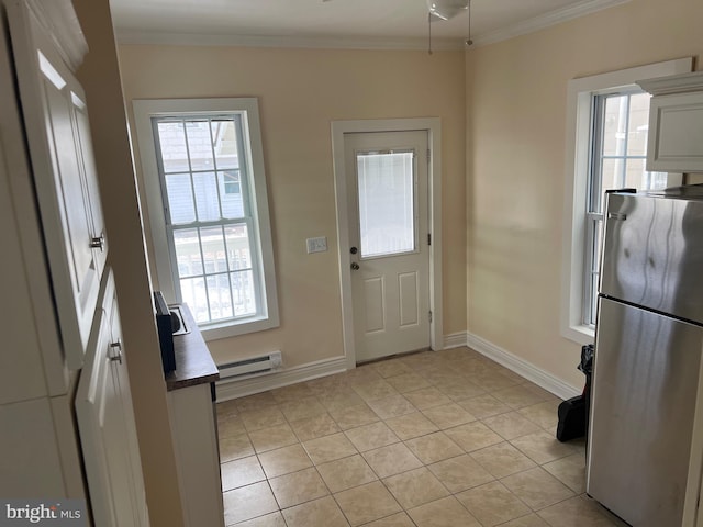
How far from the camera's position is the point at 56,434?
662mm

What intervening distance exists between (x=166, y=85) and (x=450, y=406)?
9.73 feet

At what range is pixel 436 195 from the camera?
4266mm

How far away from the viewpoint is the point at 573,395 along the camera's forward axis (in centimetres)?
354

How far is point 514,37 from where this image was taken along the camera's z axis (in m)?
3.60

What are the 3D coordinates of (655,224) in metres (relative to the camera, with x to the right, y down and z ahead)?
(1.28, -0.16, 2.10)

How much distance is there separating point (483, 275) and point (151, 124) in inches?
113

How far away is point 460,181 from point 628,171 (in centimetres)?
151

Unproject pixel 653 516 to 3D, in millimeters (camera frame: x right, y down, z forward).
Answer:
(1370, 1151, 2271)

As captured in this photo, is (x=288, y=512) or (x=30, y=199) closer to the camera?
(x=30, y=199)

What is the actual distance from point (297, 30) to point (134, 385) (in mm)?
2612

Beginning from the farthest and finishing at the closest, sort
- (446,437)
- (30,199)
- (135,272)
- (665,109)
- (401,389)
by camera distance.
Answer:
(401,389), (446,437), (665,109), (135,272), (30,199)

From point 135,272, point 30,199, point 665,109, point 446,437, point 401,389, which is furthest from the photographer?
point 401,389

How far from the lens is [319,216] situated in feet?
12.8

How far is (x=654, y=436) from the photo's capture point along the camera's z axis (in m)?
2.21

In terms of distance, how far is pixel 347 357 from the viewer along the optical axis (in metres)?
4.26

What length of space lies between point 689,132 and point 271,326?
9.55 feet

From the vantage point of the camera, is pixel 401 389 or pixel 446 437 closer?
pixel 446 437

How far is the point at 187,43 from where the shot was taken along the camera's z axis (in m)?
3.29

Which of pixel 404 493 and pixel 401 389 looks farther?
pixel 401 389

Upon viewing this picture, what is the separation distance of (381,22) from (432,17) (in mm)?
359

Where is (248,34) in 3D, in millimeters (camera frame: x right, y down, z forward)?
(-700, -1560, 3404)

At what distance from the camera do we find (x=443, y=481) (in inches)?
111
